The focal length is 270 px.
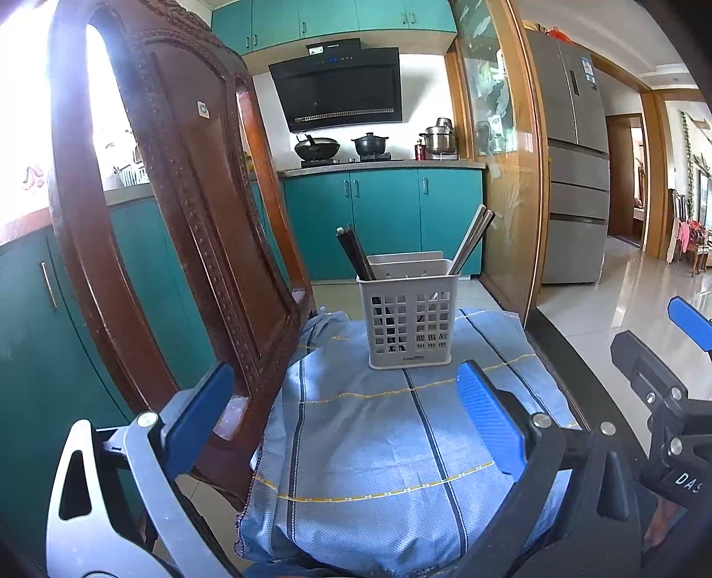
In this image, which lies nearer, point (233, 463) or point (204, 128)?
point (233, 463)

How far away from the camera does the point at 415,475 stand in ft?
0.796

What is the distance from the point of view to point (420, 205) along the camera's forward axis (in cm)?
160.1

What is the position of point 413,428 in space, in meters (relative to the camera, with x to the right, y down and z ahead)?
(0.087, 0.178, 0.305)

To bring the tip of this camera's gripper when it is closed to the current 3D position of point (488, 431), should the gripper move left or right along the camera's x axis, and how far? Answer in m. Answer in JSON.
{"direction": "right", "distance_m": 0.051}

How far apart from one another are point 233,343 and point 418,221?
1574 millimetres

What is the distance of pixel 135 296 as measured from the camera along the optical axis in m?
0.145

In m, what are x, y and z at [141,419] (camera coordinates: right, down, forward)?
(-0.065, 0.042, 0.062)

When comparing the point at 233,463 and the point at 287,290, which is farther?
the point at 287,290

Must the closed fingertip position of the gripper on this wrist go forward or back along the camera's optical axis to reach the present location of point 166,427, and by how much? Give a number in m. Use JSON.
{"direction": "back", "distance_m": 0.066}

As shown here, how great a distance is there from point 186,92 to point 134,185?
0.459m

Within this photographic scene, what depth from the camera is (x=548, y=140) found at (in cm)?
115.1

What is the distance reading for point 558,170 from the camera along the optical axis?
3.971ft

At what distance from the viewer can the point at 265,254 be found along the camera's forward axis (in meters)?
0.374

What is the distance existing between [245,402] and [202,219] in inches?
7.56

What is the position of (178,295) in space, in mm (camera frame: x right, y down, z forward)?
(-513, 23, 737)

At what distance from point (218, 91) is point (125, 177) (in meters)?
0.968

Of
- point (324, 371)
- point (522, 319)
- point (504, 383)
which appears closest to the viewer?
point (504, 383)

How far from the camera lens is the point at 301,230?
175.8cm

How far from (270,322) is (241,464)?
19.3 cm

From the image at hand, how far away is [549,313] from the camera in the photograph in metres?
1.240

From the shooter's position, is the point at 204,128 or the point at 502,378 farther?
the point at 502,378

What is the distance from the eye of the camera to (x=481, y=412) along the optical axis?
0.085 m

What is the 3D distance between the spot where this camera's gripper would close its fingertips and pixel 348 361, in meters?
0.329

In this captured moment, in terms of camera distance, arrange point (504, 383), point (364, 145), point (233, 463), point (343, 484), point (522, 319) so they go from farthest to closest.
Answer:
point (364, 145) > point (522, 319) > point (504, 383) > point (343, 484) > point (233, 463)

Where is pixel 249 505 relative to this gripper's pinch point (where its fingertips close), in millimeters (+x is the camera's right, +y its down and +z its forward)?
(-89, 171, 55)

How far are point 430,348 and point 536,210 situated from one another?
3.272 feet
